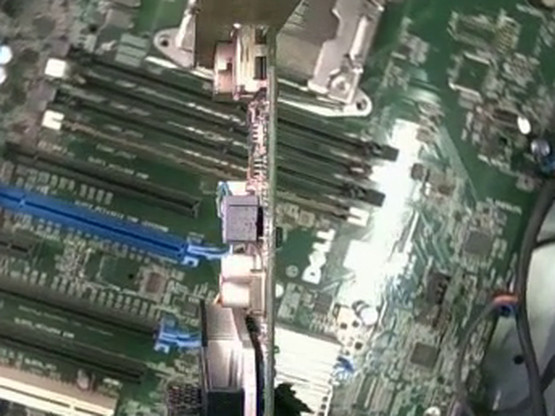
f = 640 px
> Depth reading at the surface at [438, 31] (centimeters)? Digits only.
30.1
> Depth reading at the gpu at [236, 352] (centimeters)? Digits only.
13.7
> Depth reading at the surface at [12, 168] (centimeters)? Digits only.
27.5
> Depth reading at the surface at [447, 58] (centimeters)? Digits only.
30.2
> Depth reading at the motherboard at [78, 141] (centimeters)? Digits only.
27.8
> Depth reading at the surface at [47, 195] (centimeters)? Digits only.
27.8
